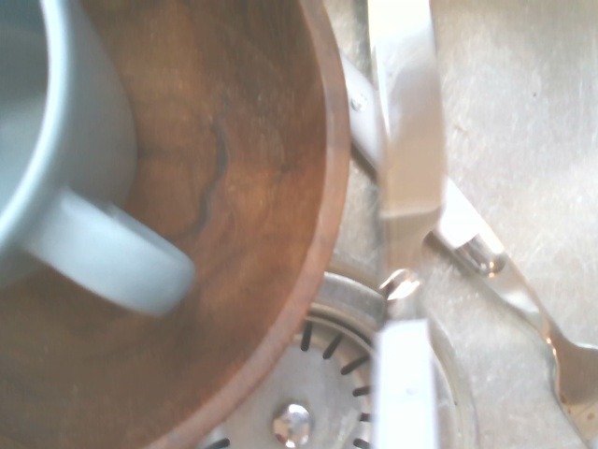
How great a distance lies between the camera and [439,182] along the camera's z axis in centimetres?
18.4

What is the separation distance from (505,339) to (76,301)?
0.142 m

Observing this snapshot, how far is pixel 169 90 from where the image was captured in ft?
0.604

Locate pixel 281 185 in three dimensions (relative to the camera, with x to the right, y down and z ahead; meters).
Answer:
(-0.005, -0.010, 0.169)

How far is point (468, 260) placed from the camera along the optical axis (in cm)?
18.6

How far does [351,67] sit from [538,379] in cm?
12.2

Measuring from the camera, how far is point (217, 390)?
0.140 metres

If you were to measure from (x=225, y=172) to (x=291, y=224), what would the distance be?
36 mm

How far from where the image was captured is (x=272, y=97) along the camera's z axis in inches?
6.70

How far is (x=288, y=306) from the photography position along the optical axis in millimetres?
138

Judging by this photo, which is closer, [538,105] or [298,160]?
[298,160]

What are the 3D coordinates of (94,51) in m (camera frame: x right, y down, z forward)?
(-0.045, -0.037, 0.126)

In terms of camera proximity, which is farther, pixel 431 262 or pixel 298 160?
pixel 431 262

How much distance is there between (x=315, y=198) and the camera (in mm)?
145

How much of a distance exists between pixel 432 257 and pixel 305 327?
0.053m

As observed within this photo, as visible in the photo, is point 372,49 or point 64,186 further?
point 372,49

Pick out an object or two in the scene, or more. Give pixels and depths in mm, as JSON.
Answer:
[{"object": "fork", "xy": [467, 225], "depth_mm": 181}, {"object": "wooden bowl", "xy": [253, 187], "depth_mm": 177}, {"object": "strainer", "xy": [327, 403], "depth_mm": 207}]

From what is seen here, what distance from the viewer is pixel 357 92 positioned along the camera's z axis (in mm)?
184
